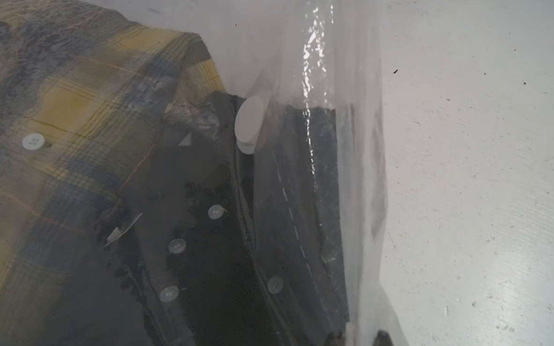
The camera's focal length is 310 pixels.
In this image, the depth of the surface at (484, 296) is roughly 226 mm.
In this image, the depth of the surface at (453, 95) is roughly 292 mm.
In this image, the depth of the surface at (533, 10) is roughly 313 mm.
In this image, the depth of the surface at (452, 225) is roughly 248 mm.
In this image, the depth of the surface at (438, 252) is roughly 243 mm.
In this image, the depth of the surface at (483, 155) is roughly 264 mm.
